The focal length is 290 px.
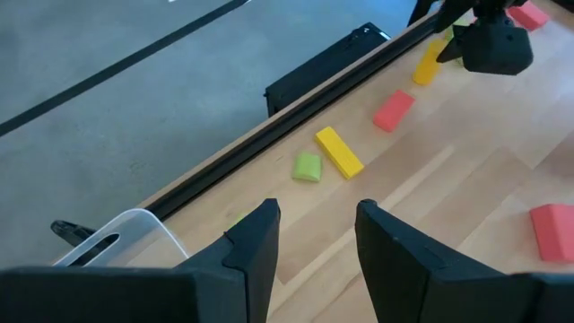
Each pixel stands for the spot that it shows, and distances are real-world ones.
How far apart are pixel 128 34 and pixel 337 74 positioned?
5.298ft

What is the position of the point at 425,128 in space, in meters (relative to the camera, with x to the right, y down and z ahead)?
(0.190, -0.050, 0.404)

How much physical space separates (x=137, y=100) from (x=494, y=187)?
1.476 m

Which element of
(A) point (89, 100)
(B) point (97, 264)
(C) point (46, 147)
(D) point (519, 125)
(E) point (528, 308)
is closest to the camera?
(E) point (528, 308)

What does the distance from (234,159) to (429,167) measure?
25.3cm

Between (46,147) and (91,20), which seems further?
(91,20)

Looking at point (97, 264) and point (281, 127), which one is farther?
point (281, 127)

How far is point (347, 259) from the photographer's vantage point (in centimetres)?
33.1

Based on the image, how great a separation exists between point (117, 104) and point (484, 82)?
1.488m

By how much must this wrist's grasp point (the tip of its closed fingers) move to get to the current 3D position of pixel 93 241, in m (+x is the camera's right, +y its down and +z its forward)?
(-0.192, 0.052, 0.158)

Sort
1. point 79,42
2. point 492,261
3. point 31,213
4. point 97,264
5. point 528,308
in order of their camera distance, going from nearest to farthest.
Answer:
point 528,308 → point 97,264 → point 492,261 → point 31,213 → point 79,42

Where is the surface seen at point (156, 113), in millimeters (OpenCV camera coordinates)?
(-630, -243, 1371)

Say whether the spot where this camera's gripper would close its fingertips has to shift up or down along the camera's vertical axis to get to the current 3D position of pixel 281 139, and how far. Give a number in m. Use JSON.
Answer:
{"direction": "up", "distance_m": 0.053}

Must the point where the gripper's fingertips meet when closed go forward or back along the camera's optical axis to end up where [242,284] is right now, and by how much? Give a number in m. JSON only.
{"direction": "back", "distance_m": 0.051}

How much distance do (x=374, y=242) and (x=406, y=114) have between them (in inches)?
14.62

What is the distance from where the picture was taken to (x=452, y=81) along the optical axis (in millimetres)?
439

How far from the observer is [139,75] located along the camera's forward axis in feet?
4.809

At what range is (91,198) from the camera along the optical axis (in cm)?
119.4

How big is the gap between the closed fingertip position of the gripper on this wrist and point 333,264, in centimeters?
24.1

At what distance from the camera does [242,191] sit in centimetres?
36.4

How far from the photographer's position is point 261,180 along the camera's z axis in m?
0.370

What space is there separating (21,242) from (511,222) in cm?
154.9

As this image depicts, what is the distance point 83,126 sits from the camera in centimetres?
134.1

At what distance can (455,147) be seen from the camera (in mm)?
392

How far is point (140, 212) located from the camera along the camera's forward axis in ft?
0.896

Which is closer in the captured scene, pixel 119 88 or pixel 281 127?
pixel 281 127

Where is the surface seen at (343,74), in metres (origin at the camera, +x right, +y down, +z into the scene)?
(0.078, -0.131, 0.419)
